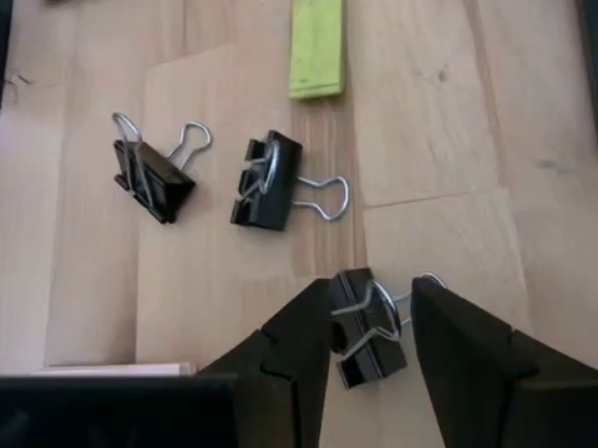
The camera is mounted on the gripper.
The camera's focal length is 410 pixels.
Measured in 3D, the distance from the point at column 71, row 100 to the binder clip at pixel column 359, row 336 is 17.4 cm.
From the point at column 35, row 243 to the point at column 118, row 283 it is 5.3 cm.
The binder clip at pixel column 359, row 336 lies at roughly 12.3 cm from the camera.
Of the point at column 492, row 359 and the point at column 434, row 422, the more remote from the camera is the point at column 434, row 422.
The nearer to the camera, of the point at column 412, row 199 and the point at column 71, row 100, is the point at column 412, row 199.
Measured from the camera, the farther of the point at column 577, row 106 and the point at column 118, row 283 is the point at column 118, row 283.
